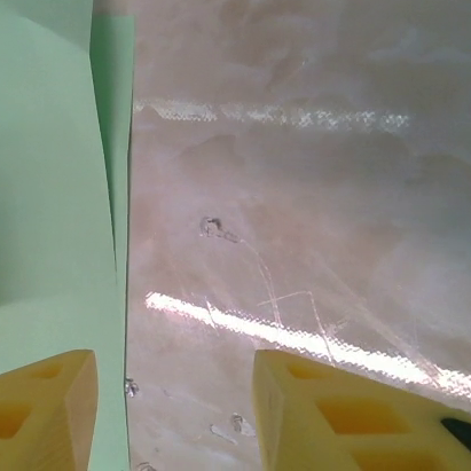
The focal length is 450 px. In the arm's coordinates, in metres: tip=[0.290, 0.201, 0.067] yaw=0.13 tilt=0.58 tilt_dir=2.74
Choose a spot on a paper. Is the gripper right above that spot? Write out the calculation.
Paper: pixel (8, 139)
Going straight down, the gripper lands at: (265, 285)
Error right in the picture ~ -0.106 m
Error up in the picture ~ 0.044 m
Picture right, in the arm's axes = (cos(yaw), sin(yaw)) = (cos(0.13), sin(0.13)) = (0.992, 0.130)
Picture up, in the arm's axes = (-sin(yaw), cos(yaw)) = (-0.130, 0.992)
Move = error right * picture right + error up * picture up = -0.106 * (0.992, 0.130) + 0.044 * (-0.130, 0.992) = (-0.111, 0.030) m
Goal = tip + move = (0.290, 0.201) + (-0.111, 0.030) = (0.179, 0.231) m
Length of the move = sqrt((-0.111)**2 + 0.030**2) = 0.115 m
Lined up (within 0.02 m)? 0.115 >= 0.02, so no
